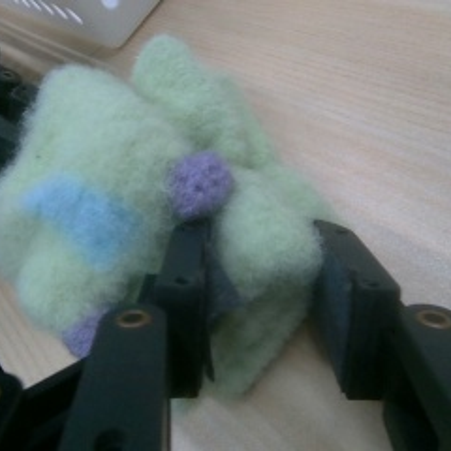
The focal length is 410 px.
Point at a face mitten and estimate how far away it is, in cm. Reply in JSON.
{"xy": [79, 220], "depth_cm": 8.9}
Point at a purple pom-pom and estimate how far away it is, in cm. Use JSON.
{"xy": [200, 177], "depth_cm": 9.0}
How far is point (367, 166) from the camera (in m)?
0.124
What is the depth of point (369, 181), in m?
0.121
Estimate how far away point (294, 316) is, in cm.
9.1
